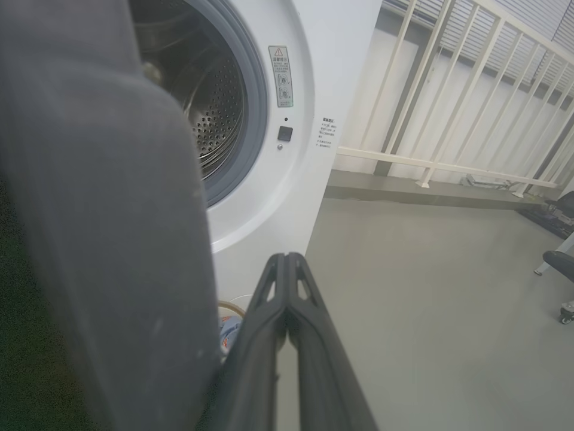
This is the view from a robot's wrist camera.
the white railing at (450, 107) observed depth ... 59.1 inches.
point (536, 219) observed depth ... 70.4 inches.
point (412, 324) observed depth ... 32.3 inches.
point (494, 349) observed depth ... 31.3 inches.
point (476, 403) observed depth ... 25.3 inches.
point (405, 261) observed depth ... 43.5 inches.
